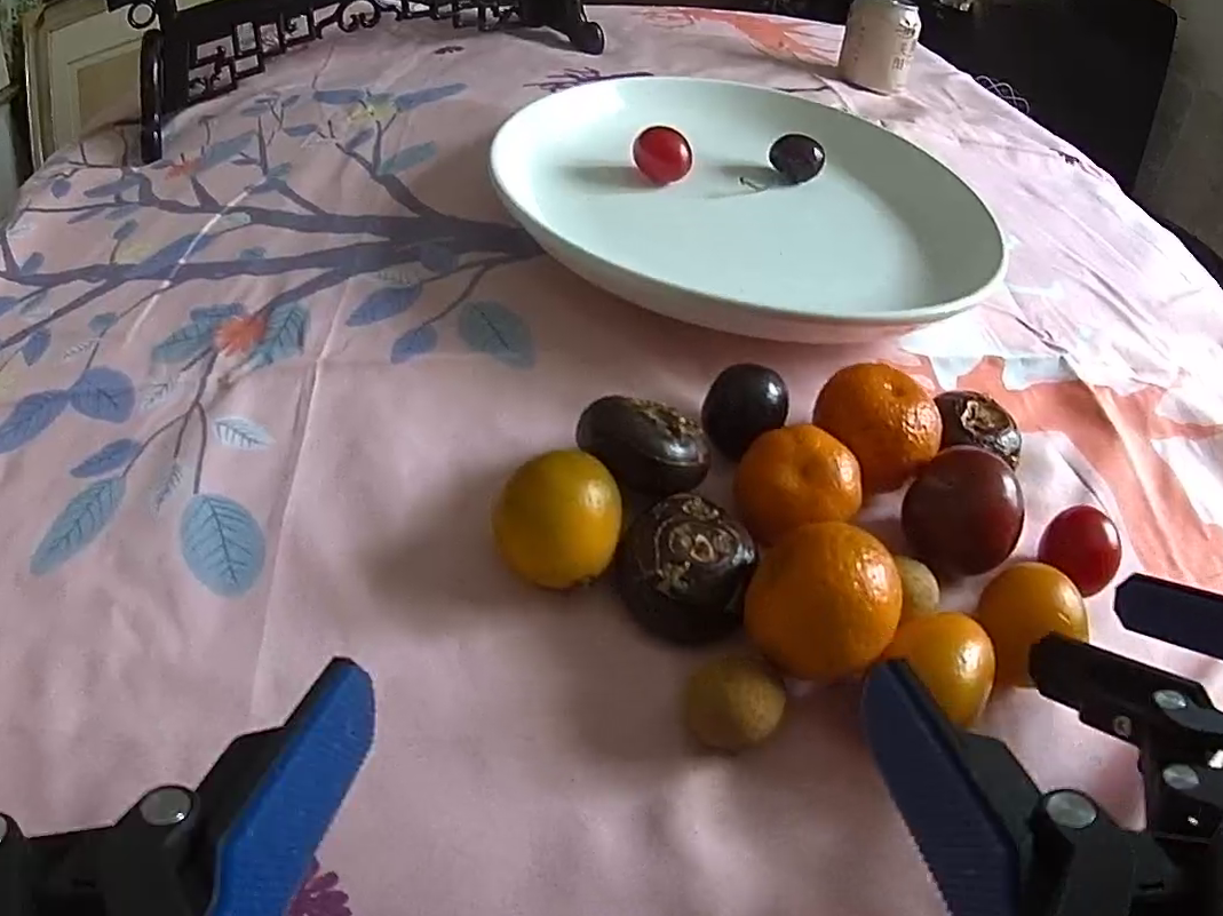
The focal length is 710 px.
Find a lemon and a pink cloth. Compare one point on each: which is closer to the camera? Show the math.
Lemon: at (561, 503), depth ≈ 17.8 cm
Pink cloth: at (199, 441), depth ≈ 21.9 cm
Depths: 17.8 < 21.9
Closer: lemon
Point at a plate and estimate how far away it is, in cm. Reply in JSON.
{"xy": [886, 245], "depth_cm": 32.4}
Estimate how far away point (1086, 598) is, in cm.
19.3
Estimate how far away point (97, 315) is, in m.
0.270
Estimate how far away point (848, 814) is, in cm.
15.4
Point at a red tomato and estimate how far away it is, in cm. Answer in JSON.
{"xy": [1082, 544], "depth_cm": 18.9}
